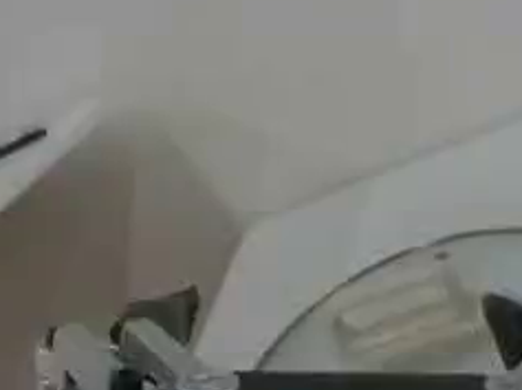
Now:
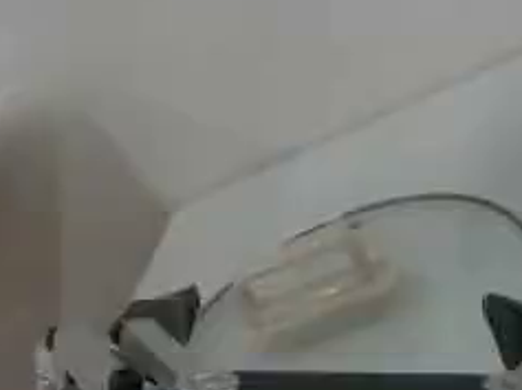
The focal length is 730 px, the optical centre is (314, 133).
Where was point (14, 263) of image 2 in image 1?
[86, 272]
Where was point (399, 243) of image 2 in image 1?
[487, 275]
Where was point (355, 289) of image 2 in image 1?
[449, 320]
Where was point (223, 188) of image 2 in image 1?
[295, 208]
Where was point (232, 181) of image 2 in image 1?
[304, 201]
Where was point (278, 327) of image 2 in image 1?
[370, 356]
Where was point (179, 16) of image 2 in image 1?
[260, 37]
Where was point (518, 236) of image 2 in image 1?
out of view
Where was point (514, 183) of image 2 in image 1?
out of view
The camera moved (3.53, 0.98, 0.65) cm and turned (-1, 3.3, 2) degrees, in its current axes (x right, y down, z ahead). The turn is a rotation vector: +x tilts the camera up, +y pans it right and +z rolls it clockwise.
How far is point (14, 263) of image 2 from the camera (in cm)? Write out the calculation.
In image 1: (86, 272)
Lens distortion: small
Without the rotation = (86, 272) rotated by (1, -3.3, -2) degrees = (45, 270)
Shift in x = 45 - 14 = 31 px
Pixels from centre = 45 - 314 = -269 px
Depth = (focal length * move right - pixels from centre * move ahead) / shift = (730 * 3.53 - (-269) * 0.65) / 31 = (2576.9 - (-174.85)) / 31 = 2751.75 / 31 = 88.8 cm
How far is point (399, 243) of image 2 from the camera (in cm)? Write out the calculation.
In image 1: (487, 275)
Lens distortion: small
Without the rotation = (487, 275) rotated by (1, -3.3, -2) degrees = (447, 255)
Shift in x = 447 - 399 = 48 px
Pixels from centre = 447 - 314 = 133 px
Depth = (focal length * move right - pixels from centre * move ahead) / shift = (730 * 3.53 - 133 * 0.65) / 48 = (2576.9 - 86.45) / 48 = 2490.45 / 48 = 51.9 cm
